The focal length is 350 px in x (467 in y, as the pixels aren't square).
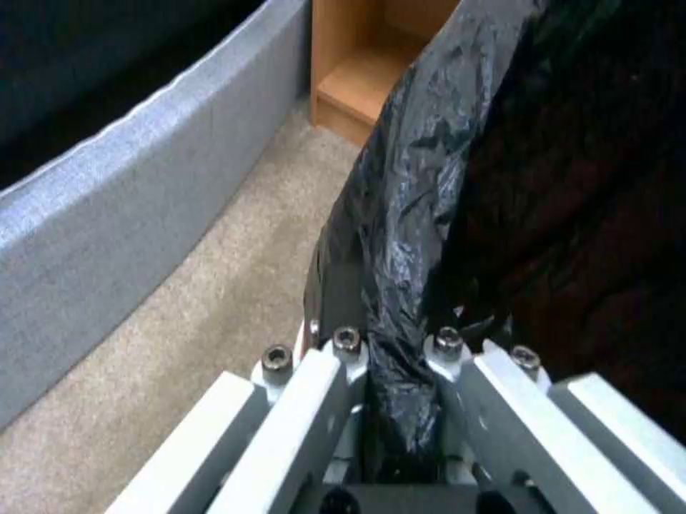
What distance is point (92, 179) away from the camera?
360 mm

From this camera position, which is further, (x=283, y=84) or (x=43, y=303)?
(x=283, y=84)

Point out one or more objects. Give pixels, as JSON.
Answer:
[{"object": "crinkly black bag", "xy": [429, 213]}]

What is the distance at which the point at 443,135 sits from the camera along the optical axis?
101mm

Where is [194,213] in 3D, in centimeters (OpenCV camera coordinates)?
(-21.6, -4.6, 50.7)

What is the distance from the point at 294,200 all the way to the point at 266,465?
1.843 feet

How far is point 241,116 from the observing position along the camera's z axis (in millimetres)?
536

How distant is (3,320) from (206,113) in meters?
0.27

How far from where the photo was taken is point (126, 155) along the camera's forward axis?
1.260ft

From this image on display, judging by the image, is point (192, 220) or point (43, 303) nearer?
point (43, 303)

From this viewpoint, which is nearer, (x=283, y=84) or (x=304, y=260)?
(x=304, y=260)

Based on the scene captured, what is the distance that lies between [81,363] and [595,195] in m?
0.55

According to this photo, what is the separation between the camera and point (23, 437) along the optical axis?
1.283 feet

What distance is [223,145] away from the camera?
0.52m

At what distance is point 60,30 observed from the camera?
0.33 m

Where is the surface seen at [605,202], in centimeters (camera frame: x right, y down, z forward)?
(13.8, -2.1, 18.0)

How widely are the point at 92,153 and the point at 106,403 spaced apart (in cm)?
22.3

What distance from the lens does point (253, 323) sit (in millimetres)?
492
